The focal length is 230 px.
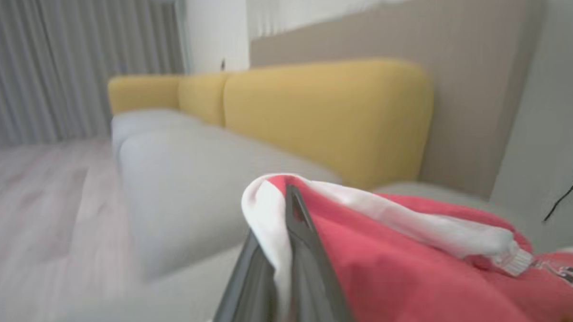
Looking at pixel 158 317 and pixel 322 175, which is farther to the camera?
pixel 322 175

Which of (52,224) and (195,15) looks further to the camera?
(195,15)

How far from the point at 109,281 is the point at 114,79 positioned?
2.13 meters

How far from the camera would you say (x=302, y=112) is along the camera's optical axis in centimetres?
89.8

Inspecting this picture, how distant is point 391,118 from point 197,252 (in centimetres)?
60.7

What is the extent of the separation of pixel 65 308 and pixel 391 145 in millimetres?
1107

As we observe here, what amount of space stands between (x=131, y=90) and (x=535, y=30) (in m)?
2.72

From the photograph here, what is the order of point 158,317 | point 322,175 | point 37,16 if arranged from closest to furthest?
point 158,317, point 322,175, point 37,16

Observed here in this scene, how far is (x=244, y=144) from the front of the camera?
103.8cm

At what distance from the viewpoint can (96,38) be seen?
2.64 meters

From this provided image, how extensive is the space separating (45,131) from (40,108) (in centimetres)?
25.4

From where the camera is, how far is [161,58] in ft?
10.14

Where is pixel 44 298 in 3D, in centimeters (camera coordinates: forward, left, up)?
(66.8, 77.9, -44.2)

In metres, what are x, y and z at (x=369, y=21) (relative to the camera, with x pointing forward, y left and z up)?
(0.952, -0.331, 0.555)

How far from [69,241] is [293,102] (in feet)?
3.66

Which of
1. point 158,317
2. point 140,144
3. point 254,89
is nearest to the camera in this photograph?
point 158,317

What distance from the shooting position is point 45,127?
98.35 inches

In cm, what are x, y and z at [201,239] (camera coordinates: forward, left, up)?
(46.6, 17.4, -16.1)

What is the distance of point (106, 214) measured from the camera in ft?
3.75

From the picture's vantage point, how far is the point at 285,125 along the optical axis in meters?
1.01

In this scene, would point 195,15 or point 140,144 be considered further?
point 195,15

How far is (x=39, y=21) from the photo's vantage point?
230.5 cm

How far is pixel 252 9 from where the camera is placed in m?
1.66
